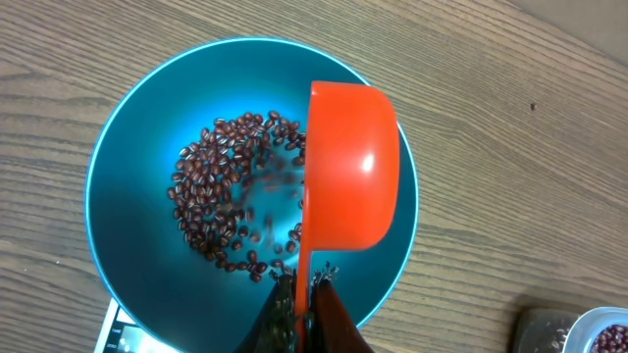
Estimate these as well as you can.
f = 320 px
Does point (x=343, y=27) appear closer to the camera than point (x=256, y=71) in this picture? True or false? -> False
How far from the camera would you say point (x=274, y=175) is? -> 0.222 meters
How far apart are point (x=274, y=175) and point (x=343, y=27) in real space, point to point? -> 0.163 meters
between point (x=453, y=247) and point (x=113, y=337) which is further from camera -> Point (x=453, y=247)
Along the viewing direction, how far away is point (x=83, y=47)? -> 0.240 meters
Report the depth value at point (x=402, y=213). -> 0.185 meters
